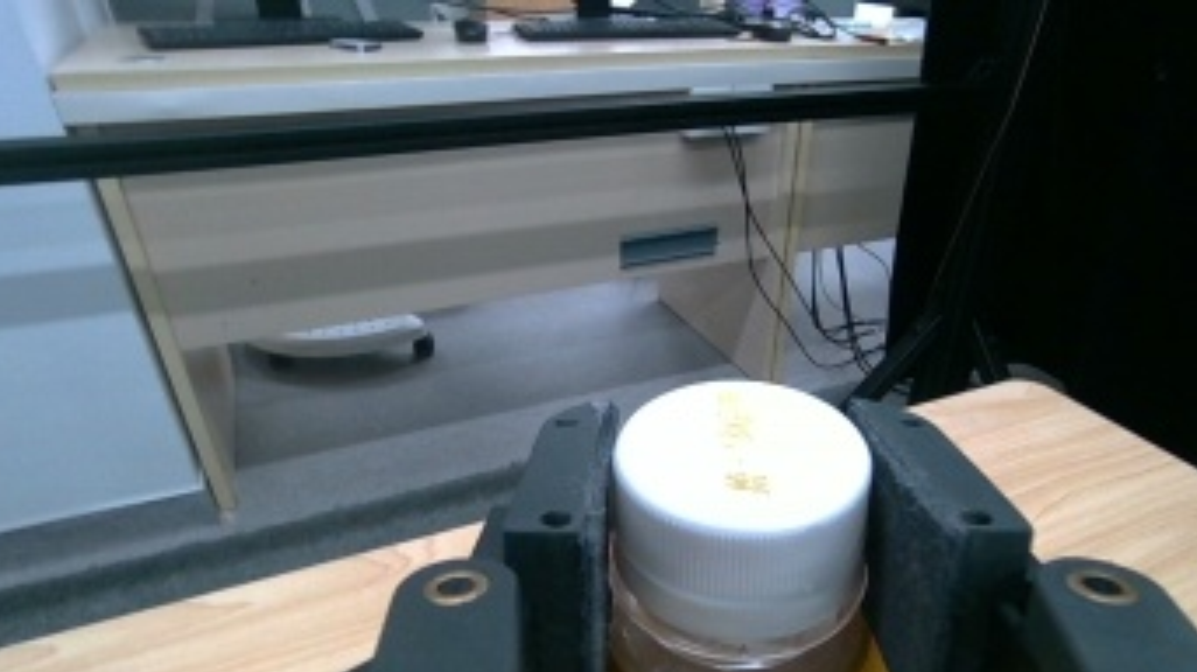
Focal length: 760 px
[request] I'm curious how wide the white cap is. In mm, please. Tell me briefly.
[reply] Somewhere near 26 millimeters.
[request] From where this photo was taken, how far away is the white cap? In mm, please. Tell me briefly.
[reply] 86 millimeters, roughly.
